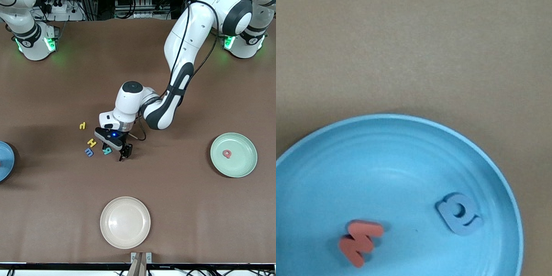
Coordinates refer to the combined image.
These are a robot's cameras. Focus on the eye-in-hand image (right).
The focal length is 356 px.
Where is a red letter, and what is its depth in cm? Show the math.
Location: (362, 243)
Edge pixels: (347, 258), (370, 222)
Span in the image = sqrt((370 - 347)^2 + (258 - 222)^2) = 43 px
Physical span ≈ 3.2 cm
Distance from the camera = focal length * physical span / span in the image = 356 * 3.2 / 43 = 26.5 cm
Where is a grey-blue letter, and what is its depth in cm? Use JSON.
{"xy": [458, 215], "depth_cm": 25.9}
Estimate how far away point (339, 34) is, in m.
0.24
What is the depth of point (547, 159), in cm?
26.5
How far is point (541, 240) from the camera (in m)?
0.28
